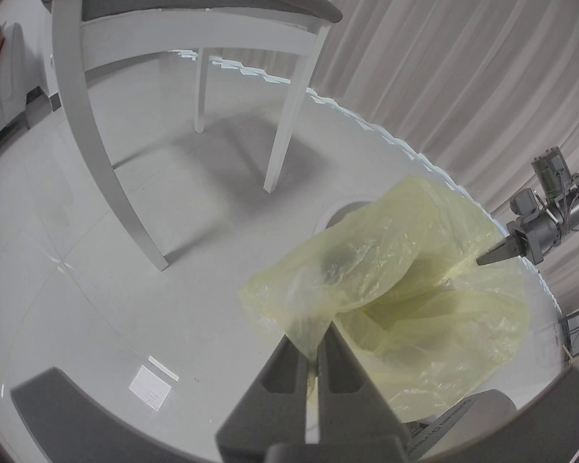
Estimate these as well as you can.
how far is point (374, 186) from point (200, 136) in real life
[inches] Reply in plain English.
The segment joining point (200, 136) and point (374, 186) has a length of 27.1 inches.
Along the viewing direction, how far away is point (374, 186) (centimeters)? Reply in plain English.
From where the picture was taken, point (374, 186) is about 69.6 centimeters away.
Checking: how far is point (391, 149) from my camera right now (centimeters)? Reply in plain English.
The z-distance from the camera to point (391, 149) is 98.9 centimeters.
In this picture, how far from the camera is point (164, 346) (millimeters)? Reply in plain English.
The camera is separated from point (164, 346) by 274 millimeters.
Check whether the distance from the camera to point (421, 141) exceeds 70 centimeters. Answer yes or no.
Yes
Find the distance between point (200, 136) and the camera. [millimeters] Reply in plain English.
Looking through the camera, point (200, 136) is about 583 millimeters away.
